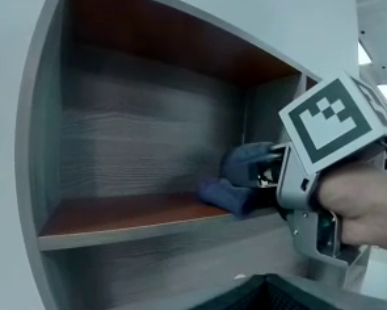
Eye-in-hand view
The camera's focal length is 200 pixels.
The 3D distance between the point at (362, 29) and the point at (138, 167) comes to 3.316 metres.
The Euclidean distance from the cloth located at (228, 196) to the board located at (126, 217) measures 0.116 metres.
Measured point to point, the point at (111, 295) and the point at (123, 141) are 0.236 metres apart.
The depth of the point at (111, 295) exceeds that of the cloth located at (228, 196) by 0.047 metres.
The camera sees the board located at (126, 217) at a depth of 0.205 metres.
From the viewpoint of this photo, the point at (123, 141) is 0.303 metres away.
